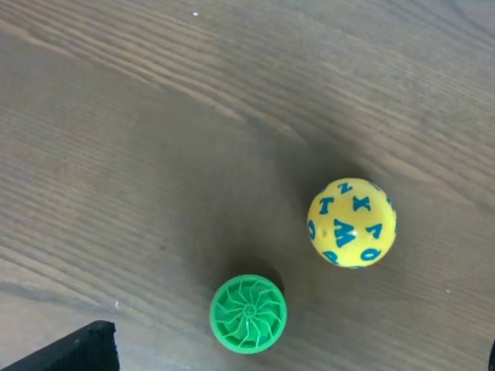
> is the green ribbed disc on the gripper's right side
no
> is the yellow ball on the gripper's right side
yes
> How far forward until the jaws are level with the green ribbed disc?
Still 13.2 centimeters.
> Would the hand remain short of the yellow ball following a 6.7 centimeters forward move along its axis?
yes
